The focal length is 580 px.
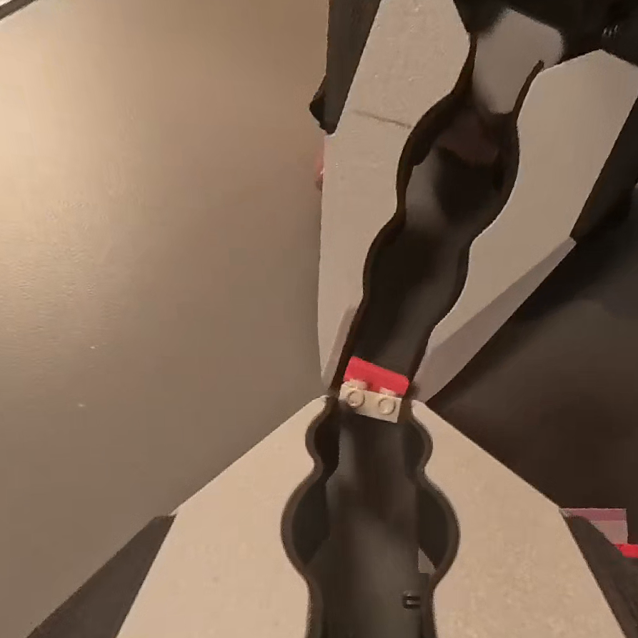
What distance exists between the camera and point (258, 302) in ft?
0.602

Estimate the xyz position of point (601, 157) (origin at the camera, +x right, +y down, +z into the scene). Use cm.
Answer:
(7.0, -3.7, 14.9)

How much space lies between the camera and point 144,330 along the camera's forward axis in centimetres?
16.7

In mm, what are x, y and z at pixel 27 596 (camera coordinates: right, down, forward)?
(-63, 61, 121)

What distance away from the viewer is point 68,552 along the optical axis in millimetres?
128

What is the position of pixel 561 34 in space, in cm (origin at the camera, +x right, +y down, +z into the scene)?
(6.5, -7.1, 16.9)

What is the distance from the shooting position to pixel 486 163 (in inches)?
9.61

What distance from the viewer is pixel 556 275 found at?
230mm

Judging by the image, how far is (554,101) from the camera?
0.153 m

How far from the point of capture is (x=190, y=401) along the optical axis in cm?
15.8

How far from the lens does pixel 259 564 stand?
80 millimetres

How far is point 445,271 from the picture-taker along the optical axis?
0.698 ft
